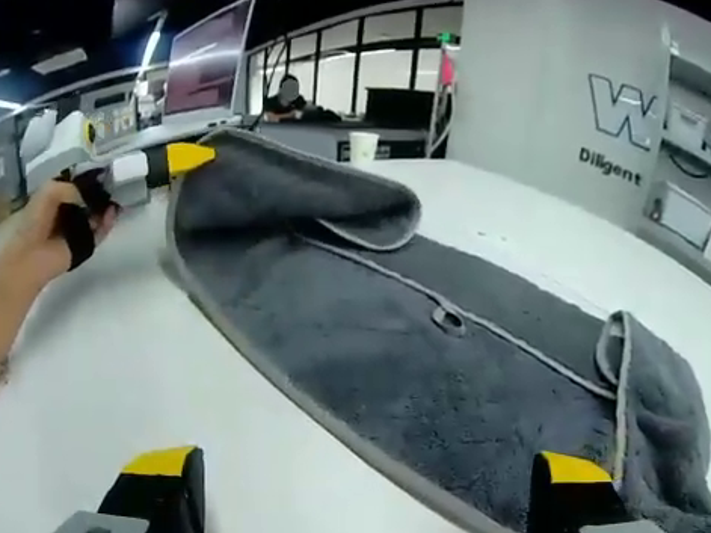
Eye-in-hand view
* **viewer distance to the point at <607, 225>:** 651 millimetres
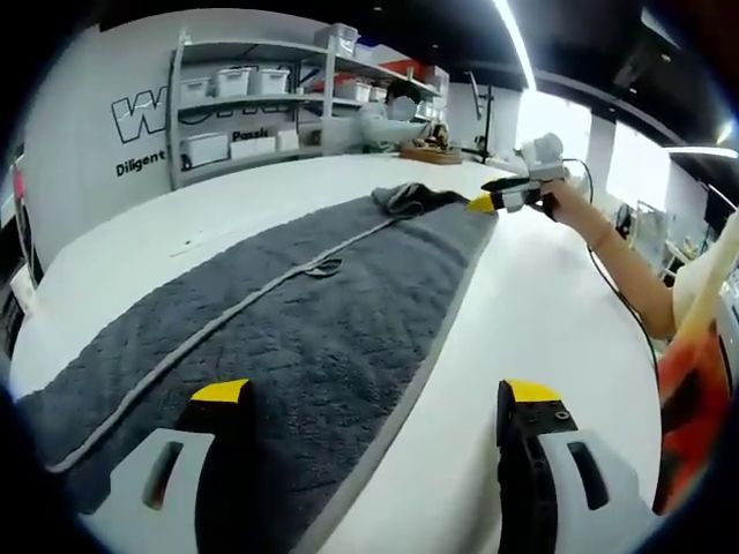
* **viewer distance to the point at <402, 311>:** 189 millimetres
